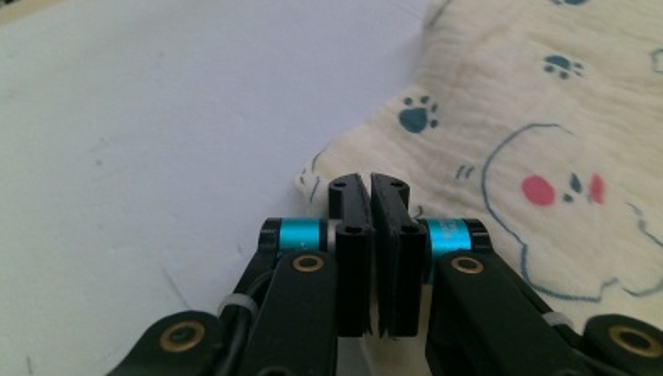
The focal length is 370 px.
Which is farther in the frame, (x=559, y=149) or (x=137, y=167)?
(x=137, y=167)

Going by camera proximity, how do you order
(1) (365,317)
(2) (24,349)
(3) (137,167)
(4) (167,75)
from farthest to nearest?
(4) (167,75)
(3) (137,167)
(2) (24,349)
(1) (365,317)

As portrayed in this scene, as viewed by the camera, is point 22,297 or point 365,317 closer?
point 365,317

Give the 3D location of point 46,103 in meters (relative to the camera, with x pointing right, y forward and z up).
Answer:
(-0.131, 0.165, 0.039)

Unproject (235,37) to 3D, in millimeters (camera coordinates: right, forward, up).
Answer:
(-47, 177, 73)

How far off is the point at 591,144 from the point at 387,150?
0.235 ft

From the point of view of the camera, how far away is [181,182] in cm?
13.4

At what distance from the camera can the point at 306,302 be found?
0.200ft

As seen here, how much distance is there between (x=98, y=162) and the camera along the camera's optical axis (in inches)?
5.64

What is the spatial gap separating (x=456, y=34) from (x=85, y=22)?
19.4cm

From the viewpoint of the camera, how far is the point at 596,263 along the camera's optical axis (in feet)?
0.342

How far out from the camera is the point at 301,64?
0.162 meters

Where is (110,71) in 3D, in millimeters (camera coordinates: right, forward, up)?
(-106, 173, 56)

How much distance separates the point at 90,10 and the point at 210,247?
174mm

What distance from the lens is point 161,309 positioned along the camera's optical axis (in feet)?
0.361

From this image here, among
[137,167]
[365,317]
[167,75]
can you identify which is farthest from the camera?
[167,75]

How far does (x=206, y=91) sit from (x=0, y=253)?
95 millimetres

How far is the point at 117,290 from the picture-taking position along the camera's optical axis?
0.375 feet

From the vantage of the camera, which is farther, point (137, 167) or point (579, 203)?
point (137, 167)

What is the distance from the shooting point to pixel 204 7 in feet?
0.637

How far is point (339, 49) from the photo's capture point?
165 millimetres

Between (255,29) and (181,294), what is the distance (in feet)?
0.425

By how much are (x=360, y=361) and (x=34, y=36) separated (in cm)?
23.4
